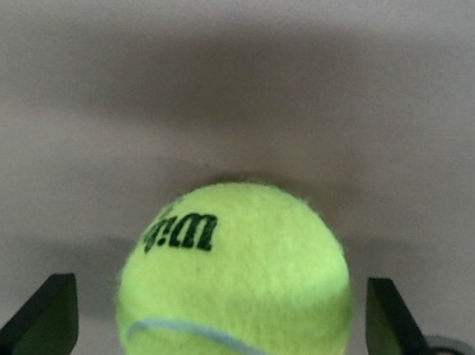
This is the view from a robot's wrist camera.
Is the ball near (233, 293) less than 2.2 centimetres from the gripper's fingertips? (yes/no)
no
